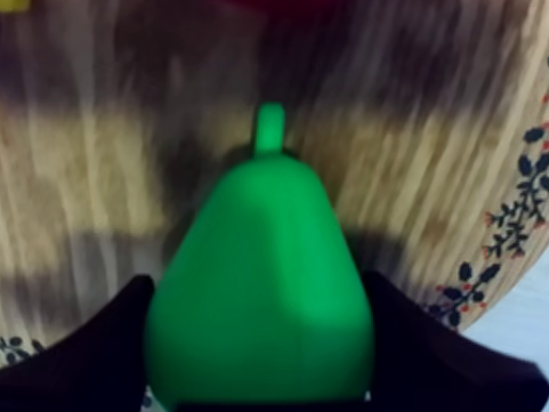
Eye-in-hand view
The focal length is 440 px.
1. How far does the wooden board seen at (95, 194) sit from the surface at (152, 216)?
2.1 centimeters
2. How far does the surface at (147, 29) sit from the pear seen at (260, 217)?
6.4 centimeters
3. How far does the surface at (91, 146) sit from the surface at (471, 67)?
12.3 centimeters
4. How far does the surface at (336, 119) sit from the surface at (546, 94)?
7.4 centimeters
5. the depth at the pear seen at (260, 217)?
10.5 centimeters
